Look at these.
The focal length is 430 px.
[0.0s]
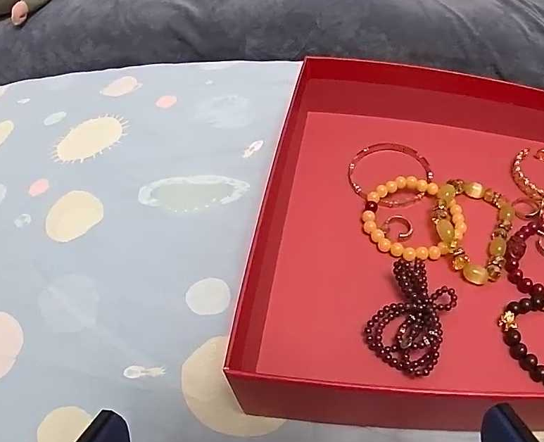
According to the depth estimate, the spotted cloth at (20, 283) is 23.9 centimetres from the camera.
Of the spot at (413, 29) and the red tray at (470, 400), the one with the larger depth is the spot at (413, 29).
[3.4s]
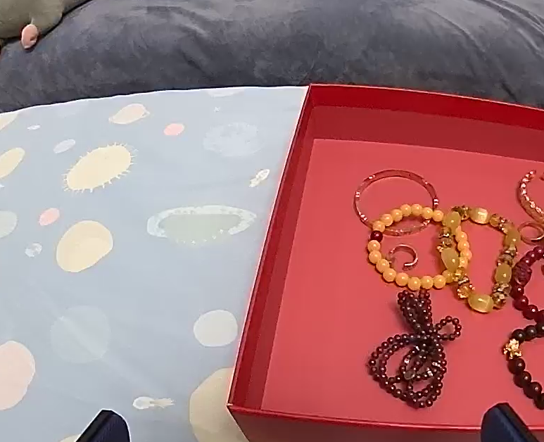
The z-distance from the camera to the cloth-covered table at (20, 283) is 26.4 centimetres.
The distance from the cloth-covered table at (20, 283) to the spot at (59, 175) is 12.2 centimetres.
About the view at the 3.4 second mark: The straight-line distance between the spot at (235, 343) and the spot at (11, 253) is 19.9 centimetres.
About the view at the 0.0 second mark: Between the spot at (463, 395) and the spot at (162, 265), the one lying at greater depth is the spot at (162, 265).
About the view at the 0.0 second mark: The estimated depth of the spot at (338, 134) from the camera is 31.3 centimetres.
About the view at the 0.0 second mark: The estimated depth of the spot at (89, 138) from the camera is 34.1 centimetres.
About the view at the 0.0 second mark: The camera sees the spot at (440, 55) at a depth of 72.5 centimetres.
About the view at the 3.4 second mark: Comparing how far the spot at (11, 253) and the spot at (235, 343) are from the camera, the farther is the spot at (11, 253).
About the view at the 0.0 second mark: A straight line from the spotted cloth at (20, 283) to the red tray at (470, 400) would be 25.6 centimetres long.
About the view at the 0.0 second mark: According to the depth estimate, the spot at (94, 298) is 22.8 centimetres from the camera.
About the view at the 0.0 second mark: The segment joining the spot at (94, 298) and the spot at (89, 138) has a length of 17.0 centimetres.
